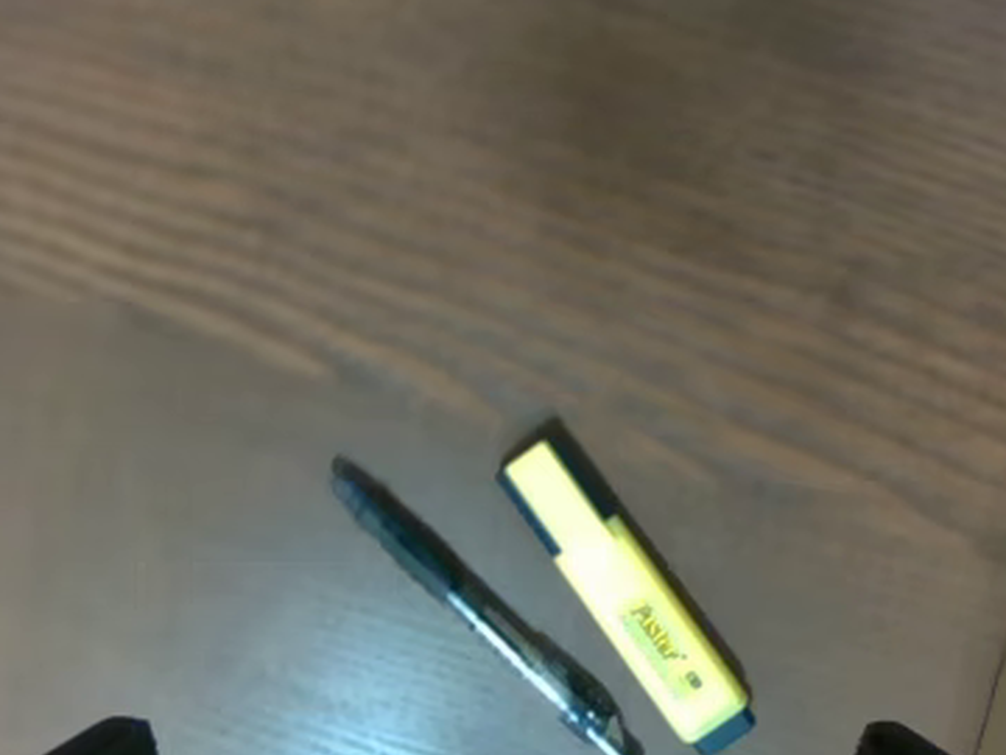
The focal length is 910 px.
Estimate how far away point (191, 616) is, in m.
0.313
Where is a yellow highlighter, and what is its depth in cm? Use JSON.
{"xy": [554, 485], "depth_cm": 29.0}
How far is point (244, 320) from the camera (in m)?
0.308
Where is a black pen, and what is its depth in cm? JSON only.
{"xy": [387, 518], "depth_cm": 30.1}
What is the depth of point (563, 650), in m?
0.308
